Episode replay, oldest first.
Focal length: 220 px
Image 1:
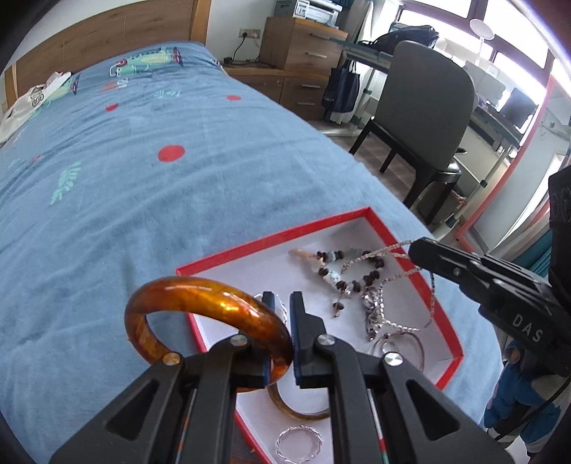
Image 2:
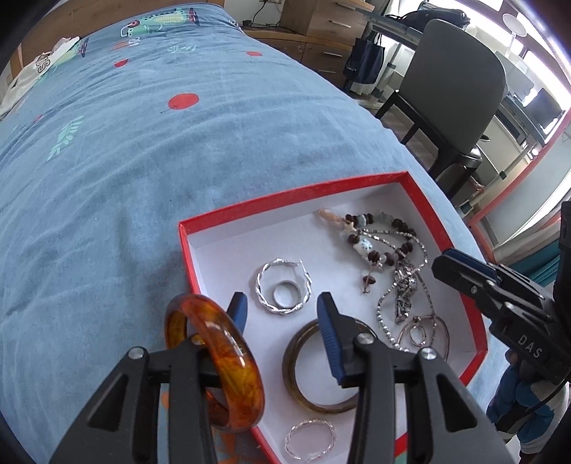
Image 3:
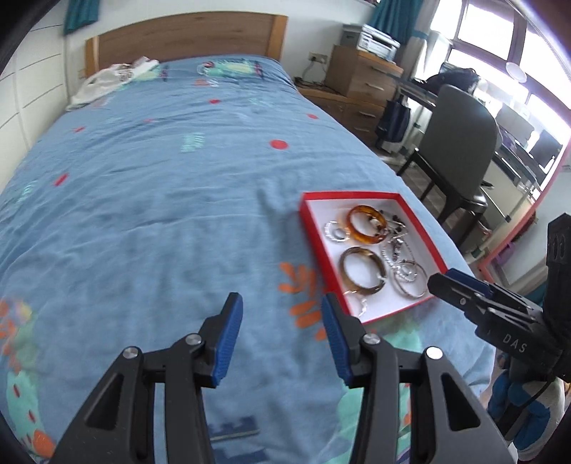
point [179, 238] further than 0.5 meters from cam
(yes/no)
No.
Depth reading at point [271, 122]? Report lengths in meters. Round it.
Roughly 0.58 meters from the viewpoint.
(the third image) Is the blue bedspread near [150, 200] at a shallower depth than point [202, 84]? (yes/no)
Yes.
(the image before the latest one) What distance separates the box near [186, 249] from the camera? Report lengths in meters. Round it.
Around 0.12 meters.
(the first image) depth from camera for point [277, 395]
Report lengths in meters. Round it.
Maybe 0.14 meters.
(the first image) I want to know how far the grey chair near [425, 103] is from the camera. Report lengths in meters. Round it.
It's roughly 0.57 meters from the lens.
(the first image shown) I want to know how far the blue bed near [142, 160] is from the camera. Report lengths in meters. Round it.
0.27 meters from the camera.
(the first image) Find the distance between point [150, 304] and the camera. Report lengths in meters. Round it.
0.06 meters.
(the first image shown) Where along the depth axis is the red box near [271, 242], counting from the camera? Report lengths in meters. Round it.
Somewhere near 0.19 meters.
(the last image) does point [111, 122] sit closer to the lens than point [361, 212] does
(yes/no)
No.
